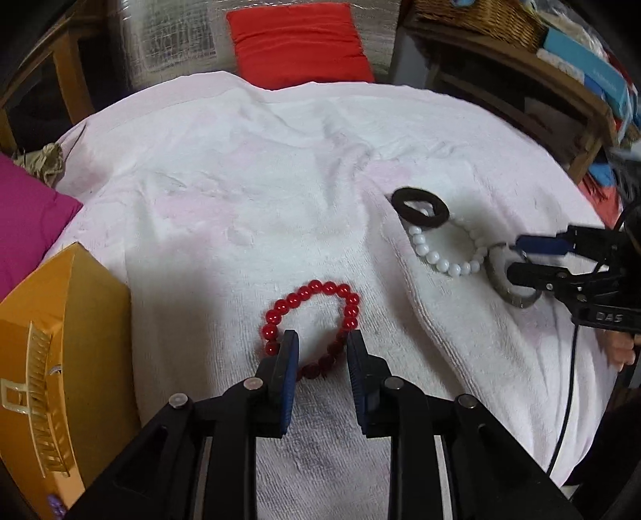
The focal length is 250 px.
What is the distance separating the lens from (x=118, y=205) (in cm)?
19.5

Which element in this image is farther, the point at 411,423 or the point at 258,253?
the point at 258,253

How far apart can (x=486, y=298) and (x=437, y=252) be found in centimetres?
5.0

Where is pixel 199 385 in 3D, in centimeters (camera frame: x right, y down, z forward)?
(-6.4, 6.0, 11.1)

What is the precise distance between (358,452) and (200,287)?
0.134m

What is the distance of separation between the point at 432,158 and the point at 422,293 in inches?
6.55

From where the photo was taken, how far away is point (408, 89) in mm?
450

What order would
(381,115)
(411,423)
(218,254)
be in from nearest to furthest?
(411,423) → (218,254) → (381,115)

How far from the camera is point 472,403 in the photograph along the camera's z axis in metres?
0.060

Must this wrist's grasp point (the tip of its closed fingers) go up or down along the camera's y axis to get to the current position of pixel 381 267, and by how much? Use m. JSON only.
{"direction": "up", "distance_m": 0.040}

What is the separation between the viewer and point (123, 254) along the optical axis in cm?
14.9

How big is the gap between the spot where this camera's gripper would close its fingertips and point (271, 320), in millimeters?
29

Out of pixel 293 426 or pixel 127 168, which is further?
pixel 127 168

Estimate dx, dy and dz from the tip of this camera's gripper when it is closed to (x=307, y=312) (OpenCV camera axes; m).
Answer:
(-0.007, -0.013, 0.012)

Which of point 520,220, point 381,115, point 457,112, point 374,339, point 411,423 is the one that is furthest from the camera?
point 457,112

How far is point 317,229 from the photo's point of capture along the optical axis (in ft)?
0.577

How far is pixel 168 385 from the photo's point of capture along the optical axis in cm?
10.6

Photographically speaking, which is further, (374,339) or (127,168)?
(127,168)

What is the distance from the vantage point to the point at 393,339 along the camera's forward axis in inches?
5.24

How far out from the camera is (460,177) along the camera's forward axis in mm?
213

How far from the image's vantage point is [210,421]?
0.204ft

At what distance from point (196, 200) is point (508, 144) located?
1.689 feet

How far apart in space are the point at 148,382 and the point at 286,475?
8.9cm

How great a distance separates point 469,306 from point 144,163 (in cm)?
42.6

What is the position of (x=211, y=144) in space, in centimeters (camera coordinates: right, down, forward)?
(-13.7, -16.5, 25.8)

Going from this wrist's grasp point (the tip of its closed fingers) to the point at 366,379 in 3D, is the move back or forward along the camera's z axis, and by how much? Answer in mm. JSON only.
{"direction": "back", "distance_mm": 50}

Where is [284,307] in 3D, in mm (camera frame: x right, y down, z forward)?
(-20, 19, 141)
